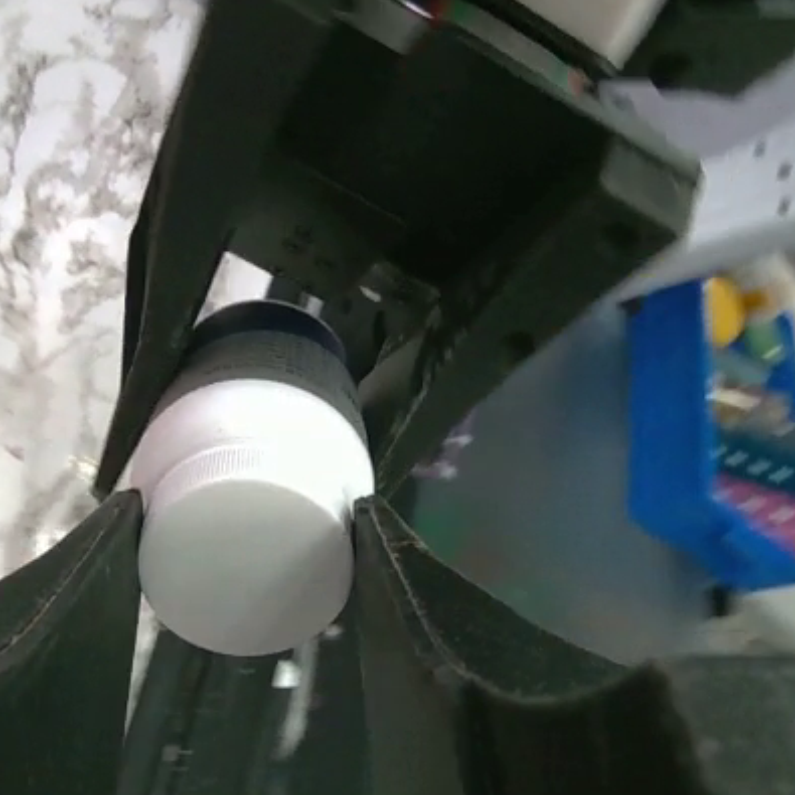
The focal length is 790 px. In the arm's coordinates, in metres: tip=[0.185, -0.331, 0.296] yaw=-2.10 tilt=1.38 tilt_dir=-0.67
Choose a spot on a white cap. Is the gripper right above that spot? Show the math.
White cap: at (248, 471)
Spot straight below the gripper: (249, 515)
Offset right in the image ≈ -0.010 m
Offset up in the image ≈ 0.001 m
Image right, in the arm's axes = (cos(yaw), sin(yaw)) = (cos(-2.10), sin(-2.10)) = (-0.505, -0.863)
Image up, in the arm's axes = (-sin(yaw), cos(yaw)) = (0.863, -0.505)
Move = offset right × image right + offset up × image up = -0.010 × (-0.505, -0.863) + 0.001 × (0.863, -0.505) = (0.006, 0.008) m
Goal = tip + move = (0.185, -0.331) + (0.006, 0.008) = (0.191, -0.323) m
Length of the move = √(0.006² + 0.008²) = 0.010 m
Lined up (within 0.02 m)? 0.010 < 0.02, so yes
